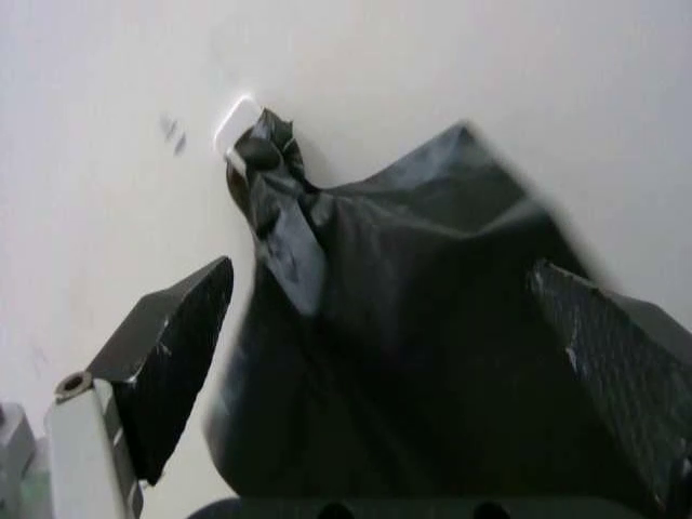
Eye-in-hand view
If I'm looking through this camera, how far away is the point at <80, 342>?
41.1 cm
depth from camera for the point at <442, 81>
28.7 cm
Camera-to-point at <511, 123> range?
28.5 cm
